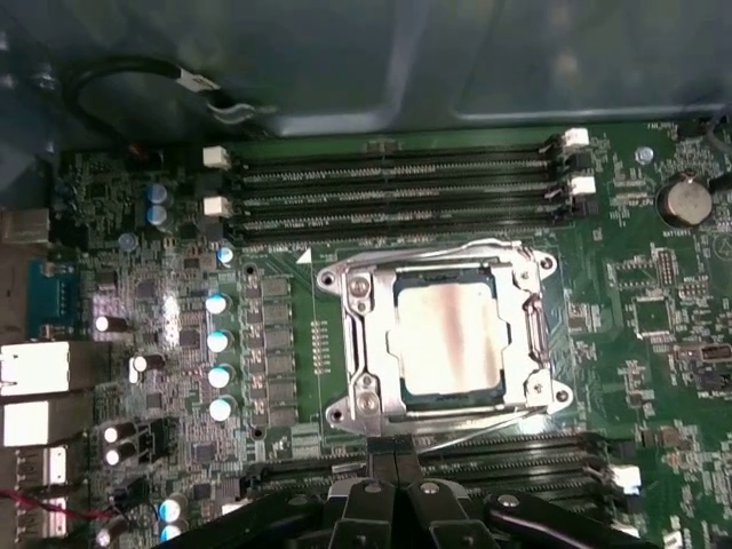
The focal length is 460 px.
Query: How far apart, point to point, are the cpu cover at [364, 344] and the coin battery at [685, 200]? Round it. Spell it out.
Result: six inches
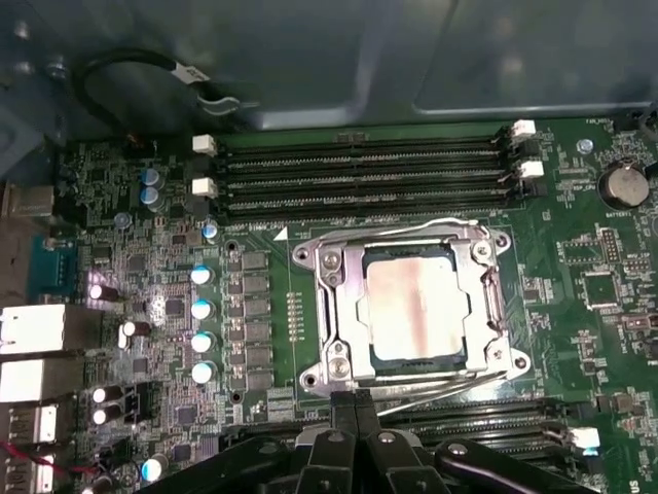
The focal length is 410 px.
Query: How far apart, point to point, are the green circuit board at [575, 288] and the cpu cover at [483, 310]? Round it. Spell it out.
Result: two inches
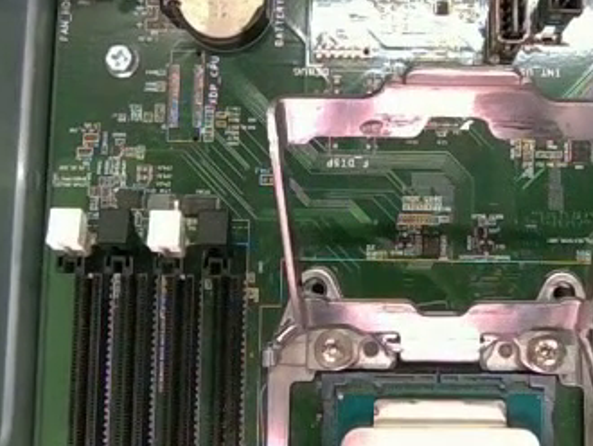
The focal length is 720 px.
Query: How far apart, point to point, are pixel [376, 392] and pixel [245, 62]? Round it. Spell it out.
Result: three inches
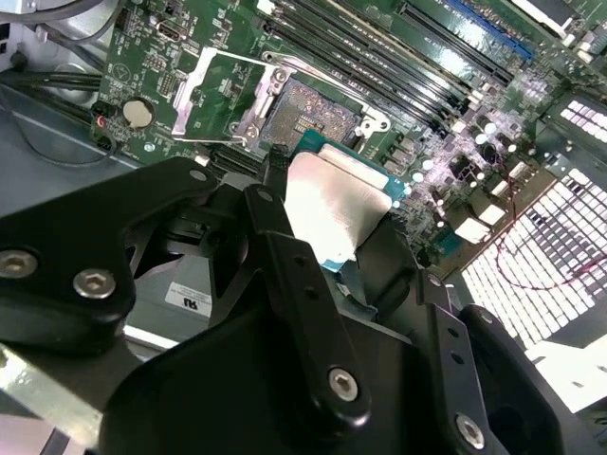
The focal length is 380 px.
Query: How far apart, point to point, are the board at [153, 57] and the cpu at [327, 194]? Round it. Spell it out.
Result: seven inches
